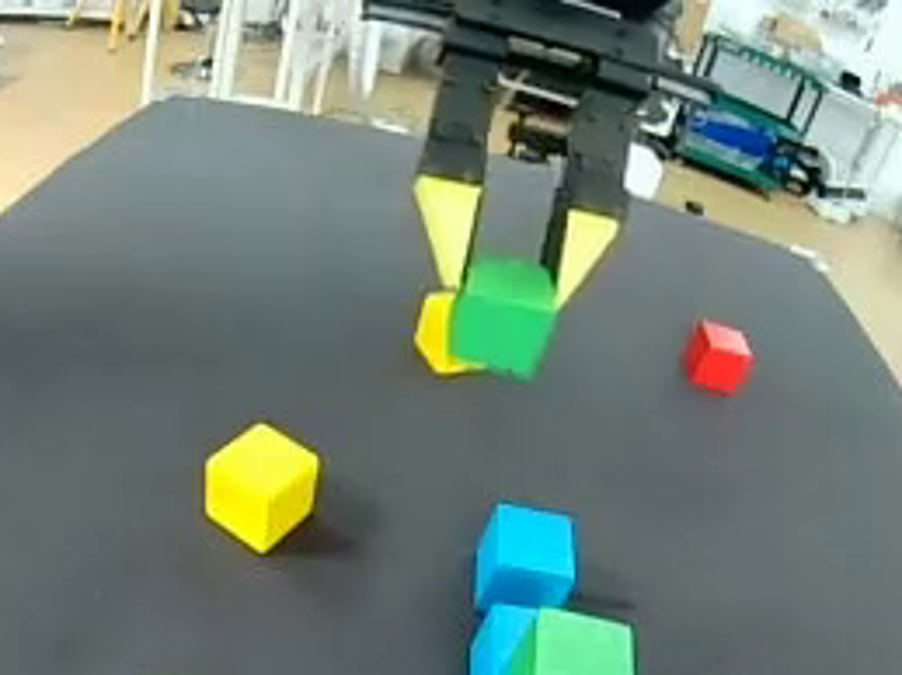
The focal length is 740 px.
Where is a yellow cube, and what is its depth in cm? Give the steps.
Location: (259, 481)
Endpoints: (228, 532), (290, 439)
Apparent size = √((290 - 228)² + (532 - 439)²) = 112 px
Actual size ≈ 4.2 cm
Depth = focal length · actual size / apparent size = 740 · 4.2 / 112 = 27.8 cm
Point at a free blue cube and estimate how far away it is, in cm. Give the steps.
Location: (524, 568)
Endpoints: (478, 558), (572, 558)
Apparent size = 572 - 478 = 94 px
Actual size ≈ 3.4 cm
Depth = focal length · actual size / apparent size = 740 · 3.4 / 94 = 26.8 cm
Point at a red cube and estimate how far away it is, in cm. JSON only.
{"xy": [715, 360], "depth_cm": 42.9}
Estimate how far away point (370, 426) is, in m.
0.338
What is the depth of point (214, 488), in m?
0.261
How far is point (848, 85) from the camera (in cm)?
371.0
